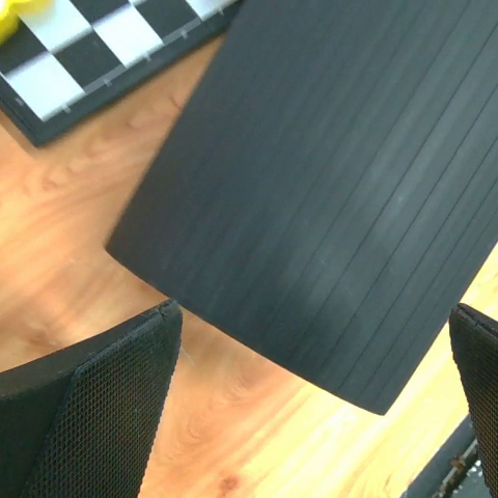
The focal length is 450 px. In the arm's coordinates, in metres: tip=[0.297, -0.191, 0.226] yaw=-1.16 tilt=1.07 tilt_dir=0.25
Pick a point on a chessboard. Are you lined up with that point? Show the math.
Chessboard: pixel (86, 47)
Spot straight below the gripper: (297, 311)
Error right in the picture ≈ -0.126 m
Error up in the picture ≈ 0.194 m
Picture right, in the arm's axes = (cos(yaw), sin(yaw)) = (cos(-1.16), sin(-1.16)) = (0.399, -0.917)
Picture up, in the arm's axes = (-sin(yaw), cos(yaw)) = (0.917, 0.399)
Move = error right × picture right + error up × picture up = -0.126 × (0.399, -0.917) + 0.194 × (0.917, 0.399) = (0.128, 0.193) m
New position = tip + move = (0.297, -0.191) + (0.128, 0.193) = (0.425, 0.002) m
Distance to move = √(0.128² + 0.193²) = 0.232 m
Lined up (within 0.02 m)? 0.232 ≥ 0.02, so no
